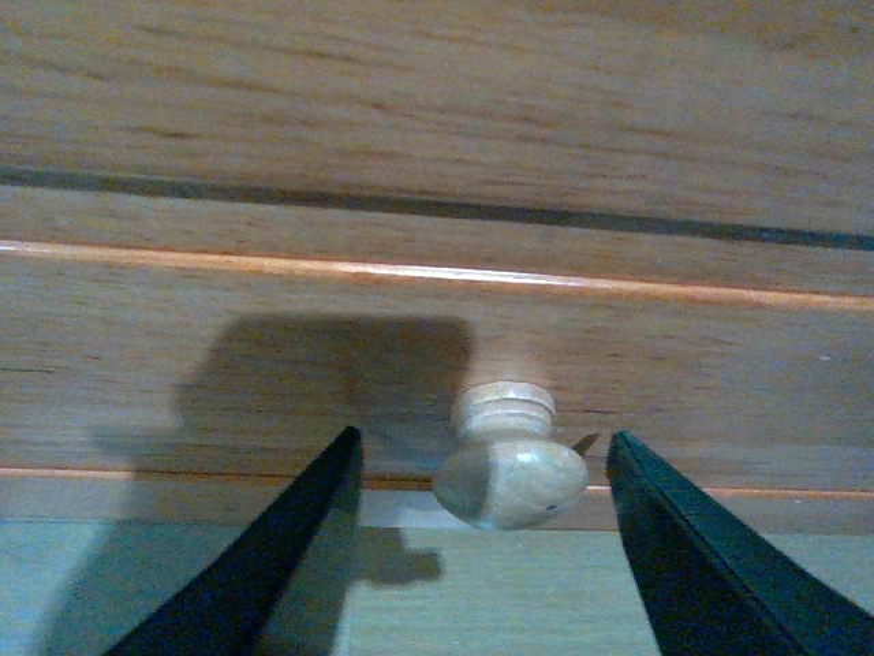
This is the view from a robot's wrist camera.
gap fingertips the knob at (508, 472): 1.8 centimetres.
